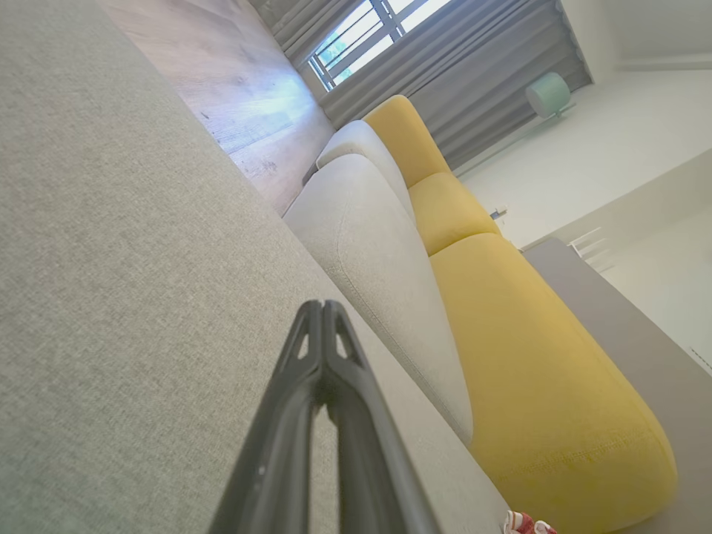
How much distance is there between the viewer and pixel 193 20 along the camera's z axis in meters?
1.614

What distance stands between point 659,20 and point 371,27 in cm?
210.6

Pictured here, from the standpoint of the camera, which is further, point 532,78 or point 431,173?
point 532,78

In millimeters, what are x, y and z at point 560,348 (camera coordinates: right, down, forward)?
(511, 207, 948)

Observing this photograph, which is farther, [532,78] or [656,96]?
[532,78]

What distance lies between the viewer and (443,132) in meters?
3.525

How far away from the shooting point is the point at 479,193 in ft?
9.289

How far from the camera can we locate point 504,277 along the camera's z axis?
1.319 m

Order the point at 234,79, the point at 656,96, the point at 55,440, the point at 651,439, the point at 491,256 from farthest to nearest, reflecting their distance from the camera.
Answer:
the point at 656,96 → the point at 234,79 → the point at 491,256 → the point at 651,439 → the point at 55,440

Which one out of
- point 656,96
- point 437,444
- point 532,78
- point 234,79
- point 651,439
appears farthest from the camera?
point 532,78

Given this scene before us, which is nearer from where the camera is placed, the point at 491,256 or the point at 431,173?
the point at 491,256

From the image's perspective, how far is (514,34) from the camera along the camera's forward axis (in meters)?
3.199

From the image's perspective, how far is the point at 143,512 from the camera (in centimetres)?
12.2

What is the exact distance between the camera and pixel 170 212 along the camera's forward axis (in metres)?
0.222

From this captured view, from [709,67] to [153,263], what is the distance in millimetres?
3311

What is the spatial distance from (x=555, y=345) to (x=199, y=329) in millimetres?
992

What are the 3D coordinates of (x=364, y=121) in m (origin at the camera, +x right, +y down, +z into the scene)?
(0.057, -1.073, 2.735)

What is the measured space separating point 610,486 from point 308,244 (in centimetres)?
77.3

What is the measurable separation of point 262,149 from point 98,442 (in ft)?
5.101

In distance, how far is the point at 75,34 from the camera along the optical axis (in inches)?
9.59

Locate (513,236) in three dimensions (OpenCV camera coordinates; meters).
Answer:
(0.861, -0.168, 2.094)

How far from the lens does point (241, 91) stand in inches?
65.96

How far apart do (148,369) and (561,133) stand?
3.305 metres
